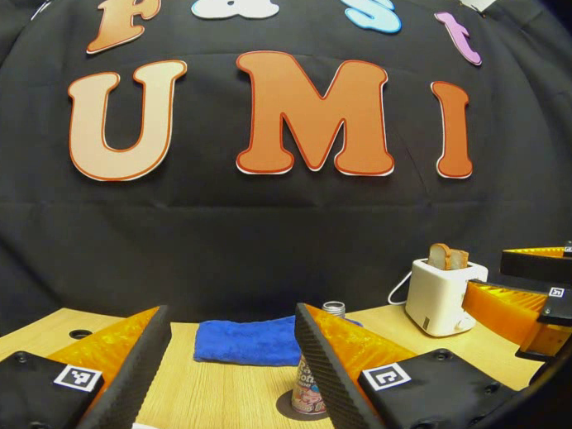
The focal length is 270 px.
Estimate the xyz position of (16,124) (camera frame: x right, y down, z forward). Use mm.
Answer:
(-700, -271, 382)

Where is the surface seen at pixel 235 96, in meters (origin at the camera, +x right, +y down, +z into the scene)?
(-0.103, -0.299, 0.528)

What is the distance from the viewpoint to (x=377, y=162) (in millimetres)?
593

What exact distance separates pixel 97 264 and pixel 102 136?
1.156 ft

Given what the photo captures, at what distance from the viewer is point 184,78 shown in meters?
0.502

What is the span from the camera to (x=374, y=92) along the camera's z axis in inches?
22.44

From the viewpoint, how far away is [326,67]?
1.810 feet

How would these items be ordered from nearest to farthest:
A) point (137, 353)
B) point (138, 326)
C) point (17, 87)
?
1. point (137, 353)
2. point (138, 326)
3. point (17, 87)

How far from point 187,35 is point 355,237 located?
708mm

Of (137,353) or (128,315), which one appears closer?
(137,353)

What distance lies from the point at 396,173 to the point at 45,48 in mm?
1076

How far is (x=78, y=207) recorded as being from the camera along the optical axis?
474 mm

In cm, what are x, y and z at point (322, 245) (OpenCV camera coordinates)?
(8.8, 8.1, 61.3)

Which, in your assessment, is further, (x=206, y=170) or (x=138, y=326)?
(x=206, y=170)

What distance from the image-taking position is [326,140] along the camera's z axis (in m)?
0.563

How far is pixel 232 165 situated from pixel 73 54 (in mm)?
595

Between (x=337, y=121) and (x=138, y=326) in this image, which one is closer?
(x=138, y=326)

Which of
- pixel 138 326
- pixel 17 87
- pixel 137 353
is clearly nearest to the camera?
pixel 137 353

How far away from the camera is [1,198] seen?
38.1cm

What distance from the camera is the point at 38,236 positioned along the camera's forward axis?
444 mm

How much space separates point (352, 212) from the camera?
2.015 ft

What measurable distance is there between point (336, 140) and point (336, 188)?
0.401ft

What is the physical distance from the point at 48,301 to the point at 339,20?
1.215m
